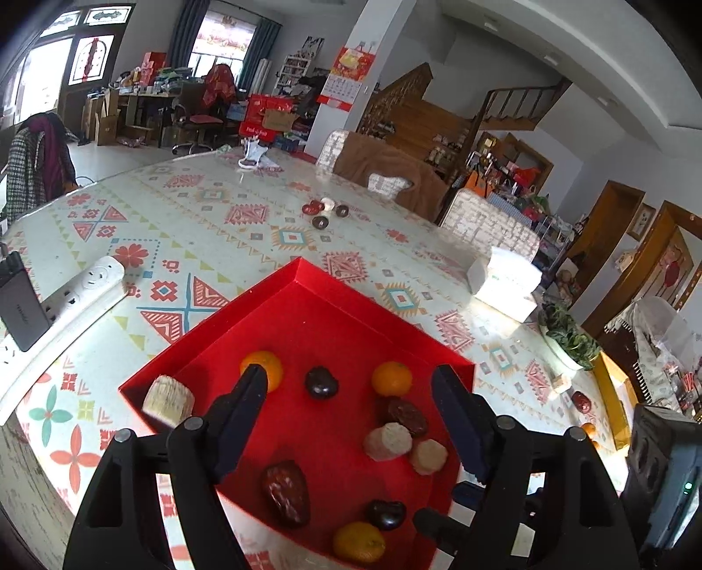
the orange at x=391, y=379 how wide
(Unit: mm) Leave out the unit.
36

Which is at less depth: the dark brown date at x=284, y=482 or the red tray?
dark brown date

